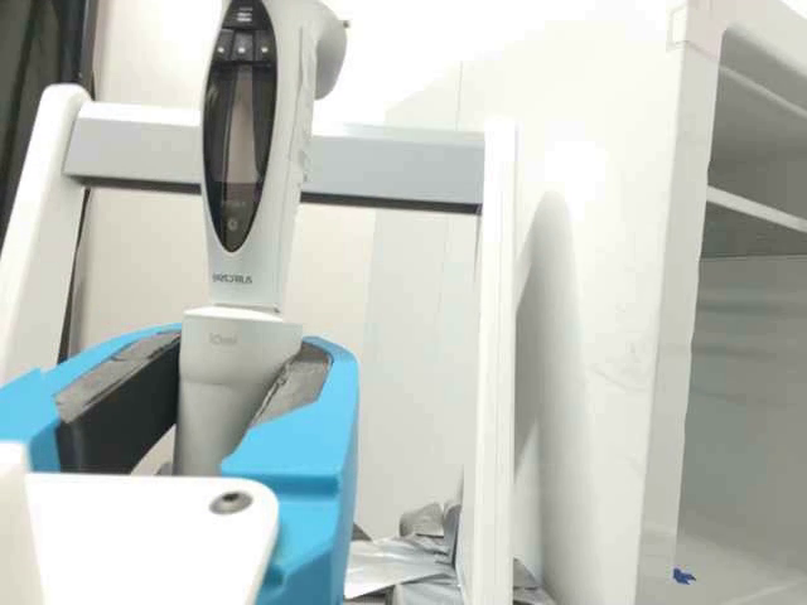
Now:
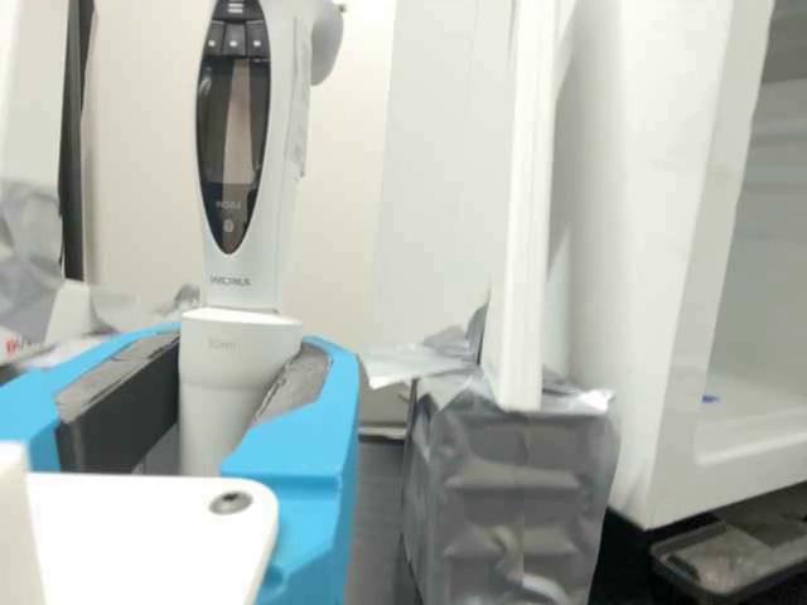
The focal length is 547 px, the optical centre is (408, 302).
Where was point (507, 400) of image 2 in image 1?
out of view
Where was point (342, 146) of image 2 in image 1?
[329, 278]
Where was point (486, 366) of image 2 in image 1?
[459, 577]
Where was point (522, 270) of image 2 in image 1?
[490, 490]
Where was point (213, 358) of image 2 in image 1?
moved
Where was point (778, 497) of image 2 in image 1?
out of view
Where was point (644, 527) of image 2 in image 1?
out of view
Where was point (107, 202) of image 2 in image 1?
[96, 330]
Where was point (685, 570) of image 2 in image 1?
out of view
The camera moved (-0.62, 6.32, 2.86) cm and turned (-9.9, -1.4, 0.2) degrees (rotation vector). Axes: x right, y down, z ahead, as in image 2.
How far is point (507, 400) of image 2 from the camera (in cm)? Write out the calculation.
Match in image 1: out of view, so can't triangulate
Depth by eye ≈ 26.6 cm
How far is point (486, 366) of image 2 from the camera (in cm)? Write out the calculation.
Match in image 1: (459, 577)
Lens distortion: small
Corrected for the turn = (459, 577) rotated by (9.9, 1.4, -0.2) degrees = (469, 467)
Disparity in y = 467 − 366 = 101 px
Pixels from centre = 467 − 302 = 165 px
Depth = (focal length × move down − pixels from centre × move ahead) ÷ disparity = (547 × 6.32 − 165 × 2.86) ÷ 101 = (3457.04 − 471.9) ÷ 101 = 2985.14 ÷ 101 = 29.6 cm
